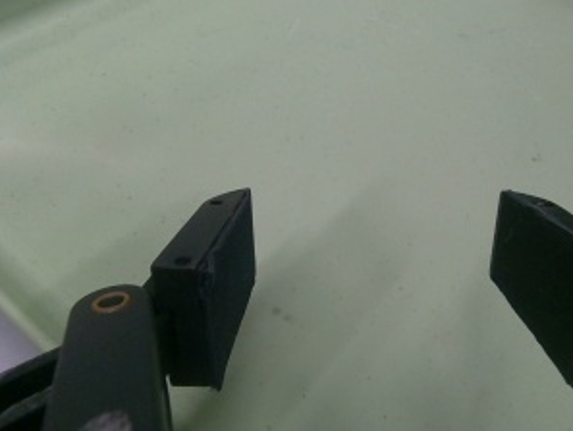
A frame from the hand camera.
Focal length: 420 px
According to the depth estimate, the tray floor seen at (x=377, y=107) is 16.7 cm from the camera.
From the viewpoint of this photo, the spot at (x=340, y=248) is 13.6 cm away.
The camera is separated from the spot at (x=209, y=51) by 16.5 cm.
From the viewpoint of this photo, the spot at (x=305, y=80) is 16.7 cm away.
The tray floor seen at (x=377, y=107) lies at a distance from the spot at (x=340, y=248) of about 6.5 cm.
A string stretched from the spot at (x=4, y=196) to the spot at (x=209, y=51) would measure 8.5 cm.
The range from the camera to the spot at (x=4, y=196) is 12.9 cm.
